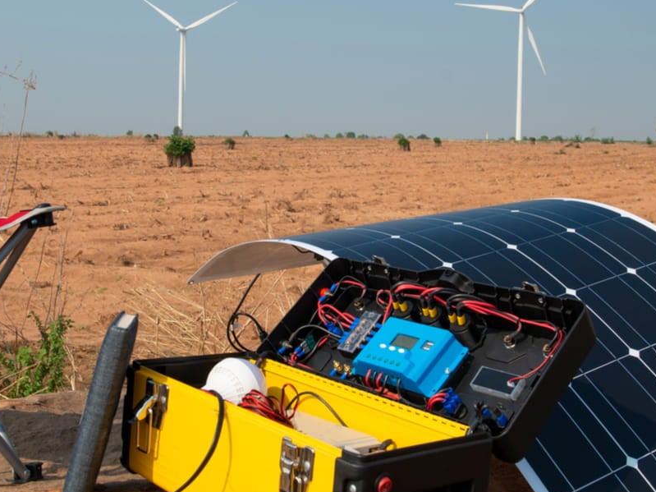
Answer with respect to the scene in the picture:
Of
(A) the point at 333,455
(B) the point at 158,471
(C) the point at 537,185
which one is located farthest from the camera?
(C) the point at 537,185

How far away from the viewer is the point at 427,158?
34.9 m

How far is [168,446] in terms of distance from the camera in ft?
8.15

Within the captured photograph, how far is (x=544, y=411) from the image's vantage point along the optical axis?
236 centimetres

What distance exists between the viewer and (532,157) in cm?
3729

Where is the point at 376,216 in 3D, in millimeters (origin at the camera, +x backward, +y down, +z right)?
(-15310, -504, 782)

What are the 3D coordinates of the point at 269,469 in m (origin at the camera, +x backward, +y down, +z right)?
(-2.13, 0.50, -0.14)

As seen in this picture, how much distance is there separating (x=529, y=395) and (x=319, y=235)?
1298 millimetres

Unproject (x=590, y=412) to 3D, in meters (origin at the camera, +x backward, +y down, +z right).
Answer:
(-2.80, 0.48, 0.76)

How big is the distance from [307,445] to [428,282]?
94 centimetres

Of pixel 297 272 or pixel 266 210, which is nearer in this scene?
pixel 297 272

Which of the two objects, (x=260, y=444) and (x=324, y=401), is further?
(x=324, y=401)

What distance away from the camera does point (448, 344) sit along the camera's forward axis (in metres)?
2.58

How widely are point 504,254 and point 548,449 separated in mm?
996

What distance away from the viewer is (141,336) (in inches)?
213

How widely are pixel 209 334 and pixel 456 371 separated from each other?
287 centimetres

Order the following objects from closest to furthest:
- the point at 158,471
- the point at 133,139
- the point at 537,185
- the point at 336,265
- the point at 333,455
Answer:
the point at 333,455
the point at 158,471
the point at 336,265
the point at 537,185
the point at 133,139

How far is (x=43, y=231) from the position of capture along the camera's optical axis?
11.9 metres

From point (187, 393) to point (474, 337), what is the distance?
2.73ft

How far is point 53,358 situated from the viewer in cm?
477

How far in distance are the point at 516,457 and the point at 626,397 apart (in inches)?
31.5

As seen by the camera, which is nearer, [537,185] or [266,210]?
[266,210]

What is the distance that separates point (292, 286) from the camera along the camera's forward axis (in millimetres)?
6834
